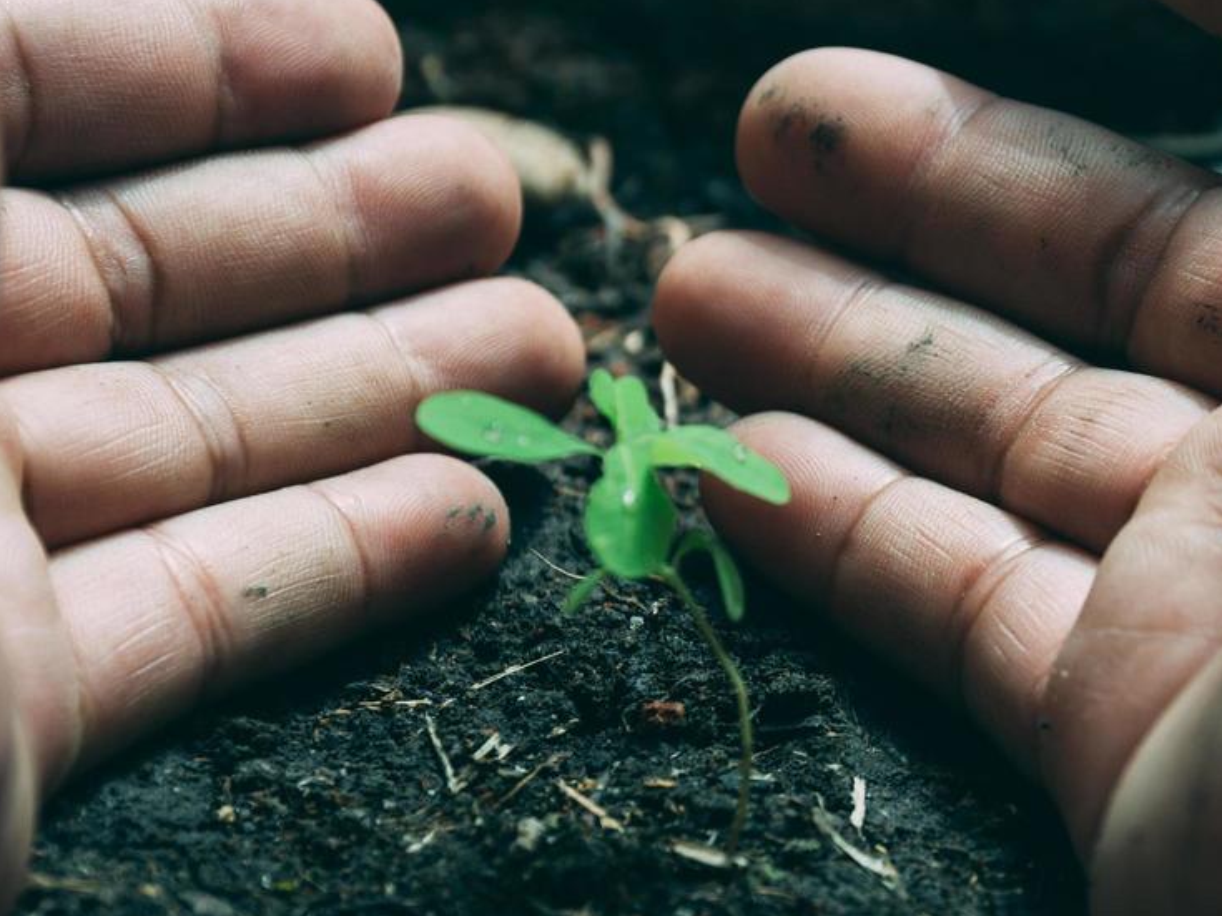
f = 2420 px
1. How far from the camera would you say the plant stem is, in millimetres?
275
2. How far from the camera would you say the small pebble @ [532, 155] is, in millimetres?
356
3. How far from the camera would you say the cotyledon leaf @ [496, 428] is, in millimetres?
261
